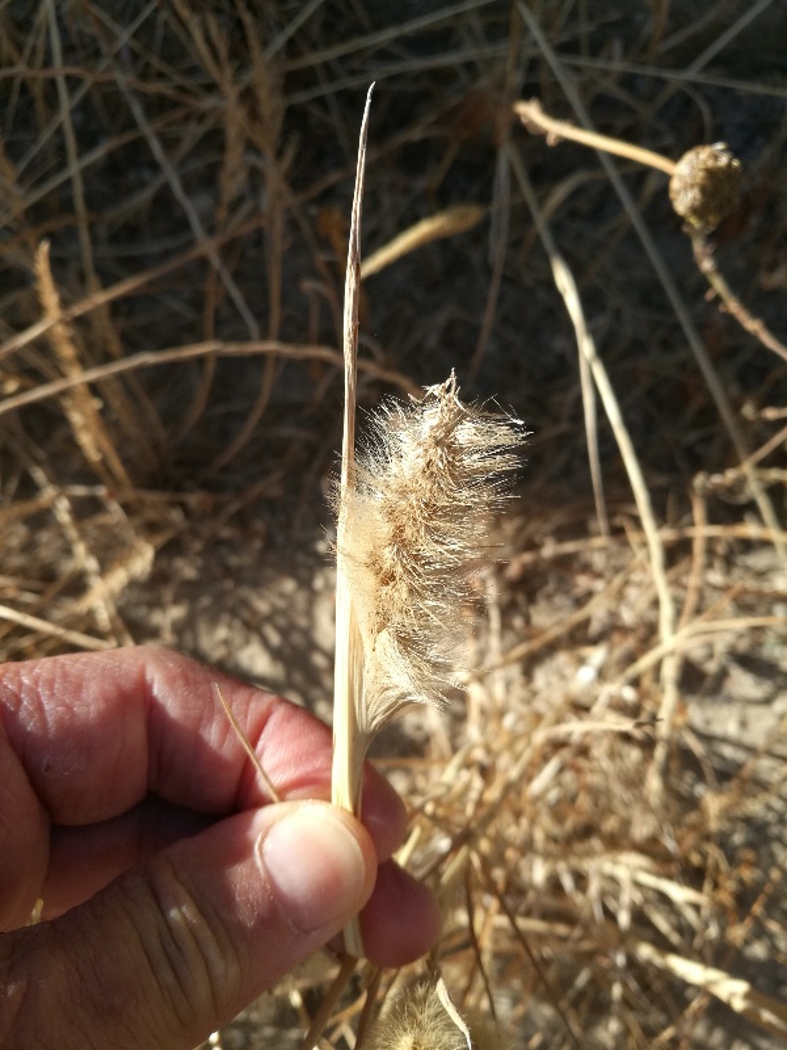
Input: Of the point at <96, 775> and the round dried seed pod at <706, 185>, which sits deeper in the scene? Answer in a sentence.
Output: Of the point at <96, 775> and the round dried seed pod at <706, 185>, the one farther from the camera is the point at <96, 775>.
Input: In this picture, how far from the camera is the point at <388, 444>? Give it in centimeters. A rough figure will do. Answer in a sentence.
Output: From the lens, the point at <388, 444> is about 18 cm away.
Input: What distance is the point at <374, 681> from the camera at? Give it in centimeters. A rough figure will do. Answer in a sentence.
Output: The point at <374, 681> sits 19 cm from the camera.
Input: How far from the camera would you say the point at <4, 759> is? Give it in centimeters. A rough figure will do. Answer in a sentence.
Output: The point at <4, 759> has a depth from the camera of 22 cm.
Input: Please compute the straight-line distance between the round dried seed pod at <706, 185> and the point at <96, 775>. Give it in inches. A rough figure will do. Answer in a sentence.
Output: The round dried seed pod at <706, 185> and the point at <96, 775> sit about 6 in from each other.
